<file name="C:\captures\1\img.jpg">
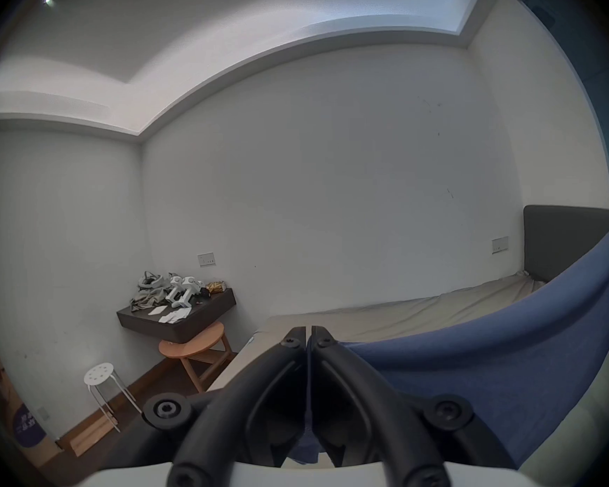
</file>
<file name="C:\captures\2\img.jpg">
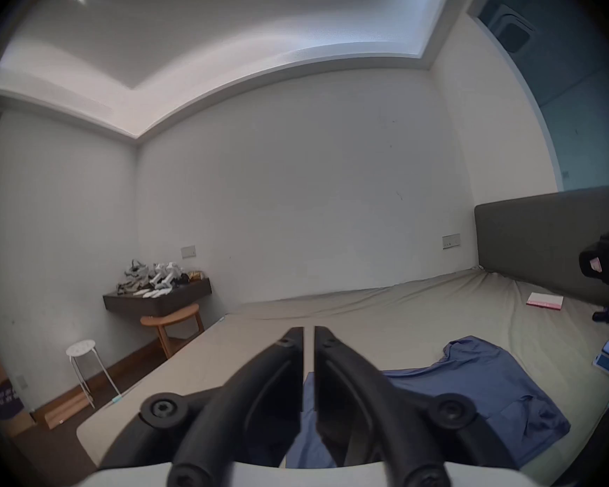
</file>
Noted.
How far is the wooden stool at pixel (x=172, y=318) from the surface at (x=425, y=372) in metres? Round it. Roughly 1.3 m in a straight line.
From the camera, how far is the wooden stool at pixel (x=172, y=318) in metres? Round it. The camera is 1.0 m from the wooden stool at pixel (x=172, y=318).
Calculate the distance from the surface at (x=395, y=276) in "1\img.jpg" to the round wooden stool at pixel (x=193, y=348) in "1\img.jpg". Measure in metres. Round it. 1.2 m
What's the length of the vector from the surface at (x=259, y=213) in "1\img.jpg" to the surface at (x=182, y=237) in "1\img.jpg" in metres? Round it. ~0.8 m
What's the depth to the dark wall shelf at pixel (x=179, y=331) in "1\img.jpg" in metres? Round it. The depth is 0.9 m.
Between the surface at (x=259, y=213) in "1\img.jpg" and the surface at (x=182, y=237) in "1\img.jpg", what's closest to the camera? Pretty sure it's the surface at (x=259, y=213) in "1\img.jpg".
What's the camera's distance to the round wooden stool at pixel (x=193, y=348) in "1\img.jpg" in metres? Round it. About 0.9 m.
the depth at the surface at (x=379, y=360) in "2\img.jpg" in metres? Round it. 0.6 m, roughly.
